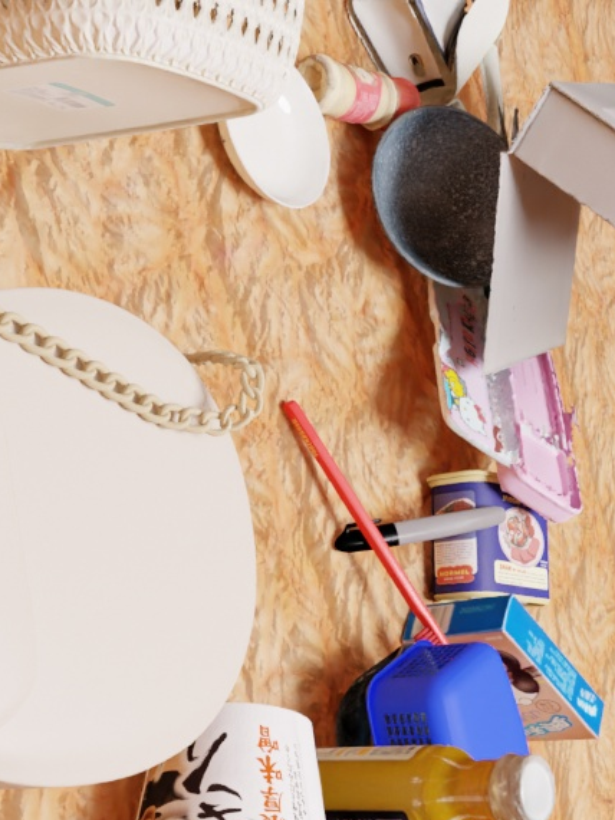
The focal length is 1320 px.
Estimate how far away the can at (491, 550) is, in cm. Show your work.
Edge pixels: (485, 470), (485, 596)
True size ≈ 9.6 cm
Apparent size = 596 - 470 = 126 px
Depth = focal length * true size / apparent size = 1320 * 9.6 / 126 = 100.6 cm
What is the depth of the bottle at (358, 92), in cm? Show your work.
Edge pixels: (296, 66), (421, 103)
True size ≈ 9.2 cm
Apparent size = sqrt((421 - 296)^2 + (103 - 66)^2) = 130 px
Depth = focal length * true size / apparent size = 1320 * 9.2 / 130 = 93.4 cm
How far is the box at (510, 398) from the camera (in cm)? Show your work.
Edge pixels: (428, 282), (576, 515)
True size ≈ 21.0 cm
Apparent size = sqrt((576 - 428)^2 + (515 - 282)^2) = 276 px
Depth = focal length * true size / apparent size = 1320 * 21.0 / 276 = 100.4 cm
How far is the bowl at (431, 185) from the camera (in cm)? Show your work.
Edge pixels: (440, 106), (440, 282)
True size ≈ 13.1 cm
Apparent size = 282 - 106 = 176 px
Depth = focal length * true size / apparent size = 1320 * 13.1 / 176 = 98.2 cm
